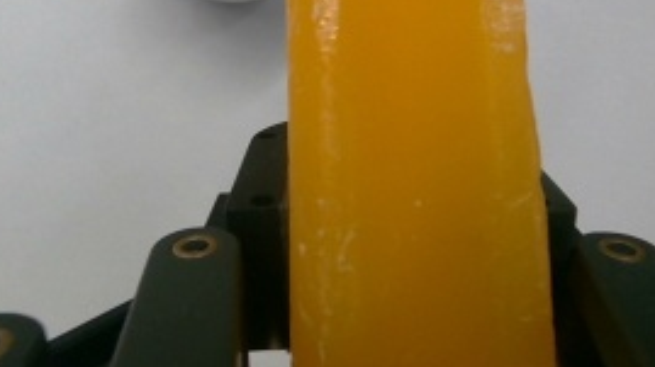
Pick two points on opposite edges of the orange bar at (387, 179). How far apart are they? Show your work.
Real size: about 3.5 cm
Endpoints: (291, 183), (539, 175)
Apparent size = sqrt((539 - 291)^2 + (183 - 175)^2) = 248 px
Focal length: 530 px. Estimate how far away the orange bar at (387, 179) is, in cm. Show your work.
Depth = focal length * real size / apparent size = 530 * 3.5 / 248 = 7.5 cm
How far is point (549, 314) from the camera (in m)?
0.071
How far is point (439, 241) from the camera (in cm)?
7.2
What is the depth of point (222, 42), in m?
0.246
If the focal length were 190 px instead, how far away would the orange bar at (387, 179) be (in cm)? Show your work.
Depth = focal length * real size / apparent size = 190 * 3.5 / 248 = 2.7 cm
